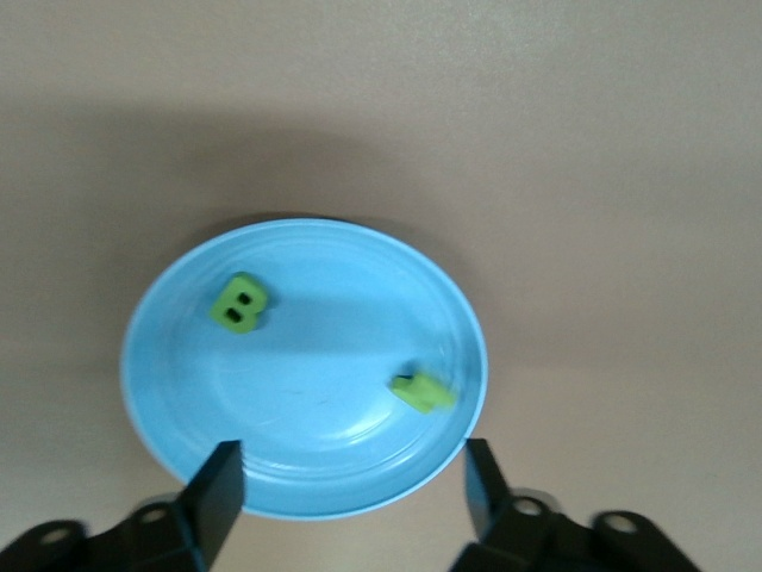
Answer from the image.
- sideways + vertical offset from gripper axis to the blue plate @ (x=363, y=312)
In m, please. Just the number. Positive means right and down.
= 0.001, -0.034
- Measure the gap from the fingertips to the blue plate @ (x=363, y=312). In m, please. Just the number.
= 0.108
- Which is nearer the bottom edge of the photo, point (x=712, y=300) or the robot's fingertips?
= the robot's fingertips
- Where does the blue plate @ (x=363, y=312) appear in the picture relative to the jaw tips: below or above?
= above
